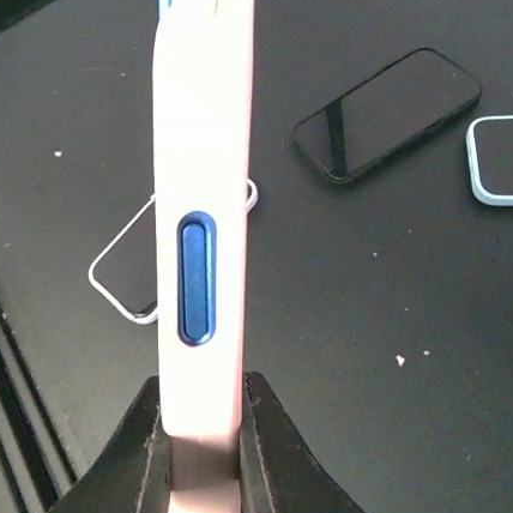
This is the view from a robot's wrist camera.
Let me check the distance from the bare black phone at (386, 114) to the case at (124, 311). 271 millimetres
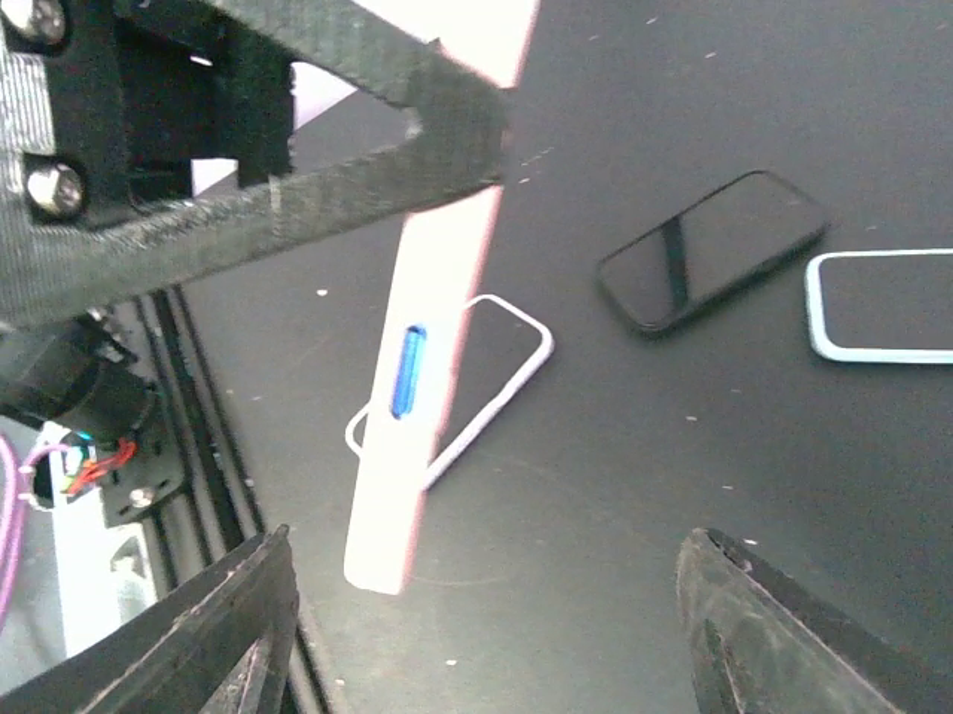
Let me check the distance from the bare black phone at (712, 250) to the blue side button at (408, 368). 351 millimetres
